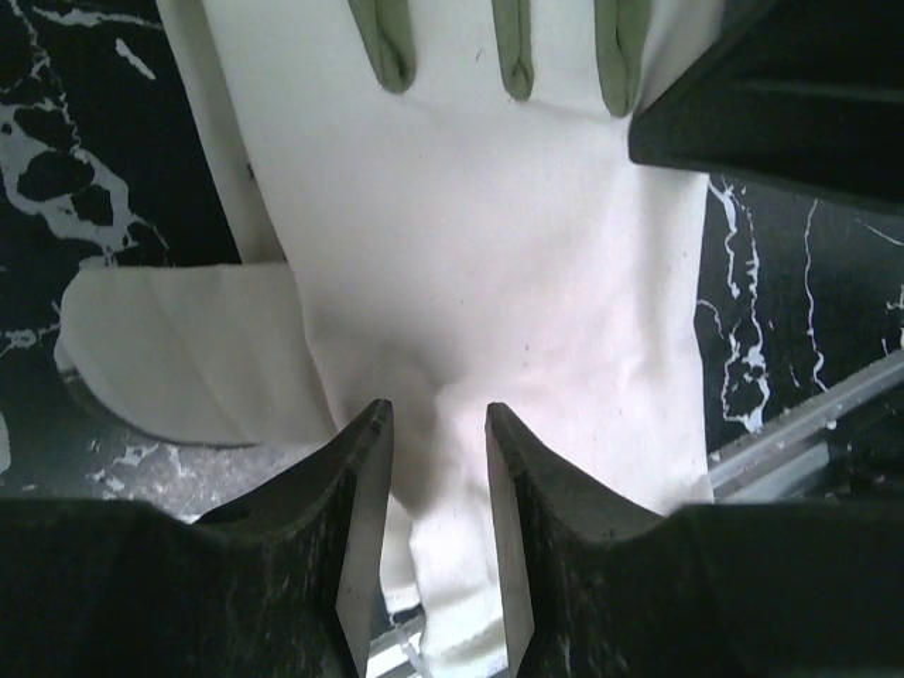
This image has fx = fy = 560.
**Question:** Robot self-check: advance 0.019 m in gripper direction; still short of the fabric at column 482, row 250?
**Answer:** Yes

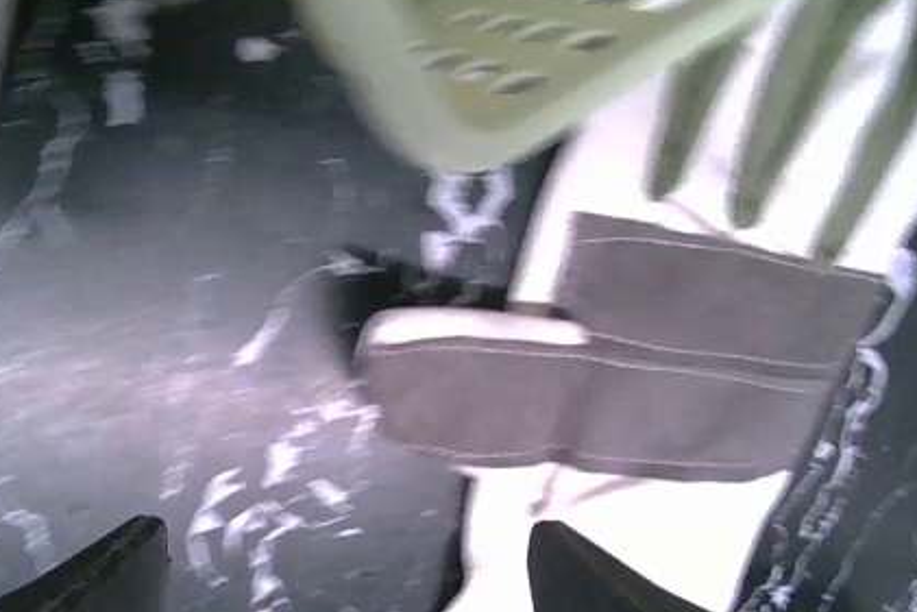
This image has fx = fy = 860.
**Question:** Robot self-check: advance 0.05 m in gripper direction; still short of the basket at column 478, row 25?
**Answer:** Yes

